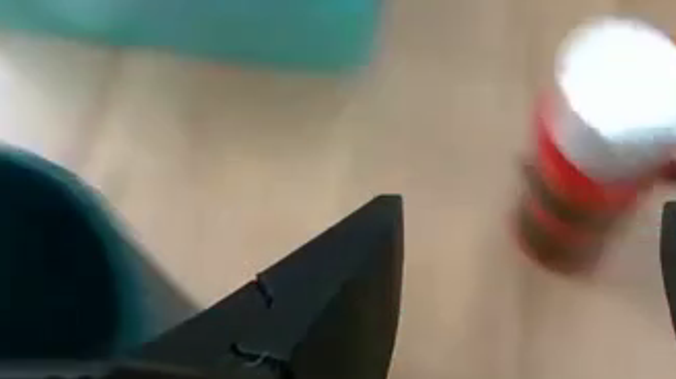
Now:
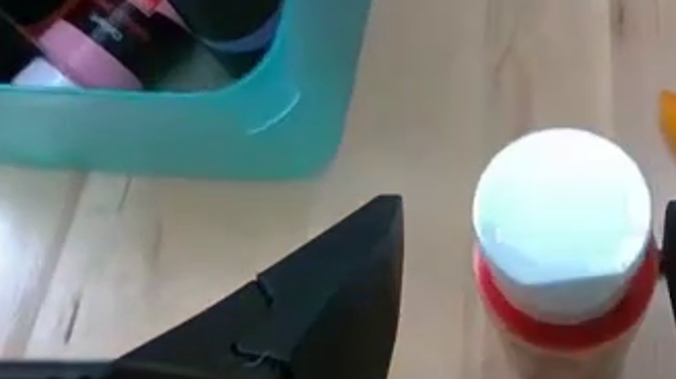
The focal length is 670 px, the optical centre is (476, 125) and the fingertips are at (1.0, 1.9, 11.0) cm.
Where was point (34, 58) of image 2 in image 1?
out of view
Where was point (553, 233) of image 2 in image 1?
[618, 112]
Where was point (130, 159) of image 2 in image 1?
[172, 36]
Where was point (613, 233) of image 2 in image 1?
[664, 117]
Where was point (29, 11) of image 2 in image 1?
out of view
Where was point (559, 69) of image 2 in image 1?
out of view
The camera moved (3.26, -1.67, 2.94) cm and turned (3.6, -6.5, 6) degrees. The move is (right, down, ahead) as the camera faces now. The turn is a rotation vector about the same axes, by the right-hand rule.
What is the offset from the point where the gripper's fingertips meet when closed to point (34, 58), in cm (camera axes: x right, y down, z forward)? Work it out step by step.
In image 1: out of view, so can't triangulate
Depth by eye ≈ 22.9 cm
Right of the camera ≈ -15.3 cm
Down from the camera ≈ -2.3 cm
From the fingertips = (right, down, depth) - fingertips = (-15.3, -2.3, 22.9) - (1.0, 1.9, 11.0) = (-16.3, -4.2, 11.9) cm
If I closed now, would that point be between the fingertips? no
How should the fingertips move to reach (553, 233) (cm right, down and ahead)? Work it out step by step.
In image 1: (618, 112)
Lens distortion: small
Without the rotation = (618, 112) rotated by (-3.6, 6.5, -6) degrees = (700, 135)
Parallax in x = 700 - 553 = 147 px
Pixels from centre = 700 - 476 = 224 px
Depth = (focal length · move right - pixels from centre · move ahead) / parallax = (670 · 3.26 - 224 · 2.94) / 147 = (2184.2 - 658.56) / 147 = 1525.64 / 147 = 10.4 cm
Right of the camera = (x - centre x) · depth / focal length = (553 - 476) · 10.4 / 670 = 1.2 cm
Down from the camera = (y - centre y) · depth / focal length = (233 - 125) · 10.4 / 670 = 1.7 cm
From the fingertips = (right, down, depth) - fingertips = (1.2, 1.7, 10.4) - (1.0, 1.9, 11.0) = (0.2, -0.2, -0.6) cm
If I closed now, would that point be between the fingertips? yes
